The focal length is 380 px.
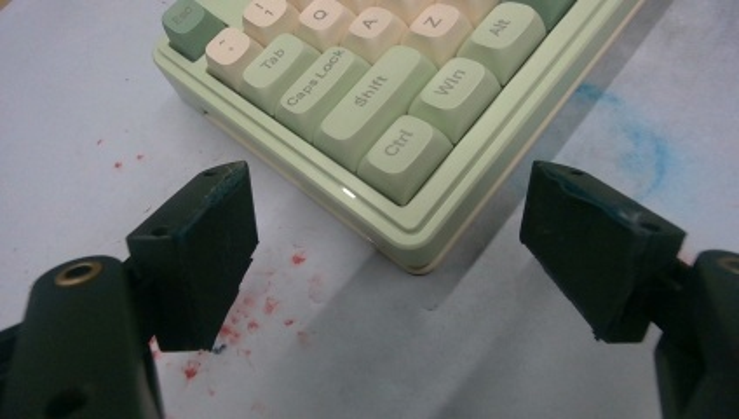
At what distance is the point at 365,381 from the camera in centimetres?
10.8

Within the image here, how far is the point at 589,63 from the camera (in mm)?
121

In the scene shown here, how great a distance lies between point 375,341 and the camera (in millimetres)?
112

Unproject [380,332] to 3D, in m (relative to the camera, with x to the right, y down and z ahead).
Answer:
(0.003, 0.036, 0.112)

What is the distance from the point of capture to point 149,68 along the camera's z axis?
0.200 metres

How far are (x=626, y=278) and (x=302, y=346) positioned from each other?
3.47 inches

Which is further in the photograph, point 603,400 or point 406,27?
point 406,27

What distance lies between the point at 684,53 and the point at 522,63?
2.23 inches

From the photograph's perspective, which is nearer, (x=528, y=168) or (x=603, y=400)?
(x=603, y=400)

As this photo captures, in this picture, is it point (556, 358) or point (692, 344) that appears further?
point (556, 358)

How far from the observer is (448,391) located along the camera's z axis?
3.98 inches

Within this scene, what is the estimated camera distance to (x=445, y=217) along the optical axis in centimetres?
10.1

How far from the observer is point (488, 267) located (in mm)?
111

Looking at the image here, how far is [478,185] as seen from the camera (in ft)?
0.343

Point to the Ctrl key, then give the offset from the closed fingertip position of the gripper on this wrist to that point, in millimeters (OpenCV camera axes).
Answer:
[405, 151], offset (5, -11, -7)

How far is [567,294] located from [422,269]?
39 mm

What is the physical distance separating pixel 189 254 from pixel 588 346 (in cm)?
9.8

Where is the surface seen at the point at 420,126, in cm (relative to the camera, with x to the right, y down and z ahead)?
(1.4, -2.3, 10.3)
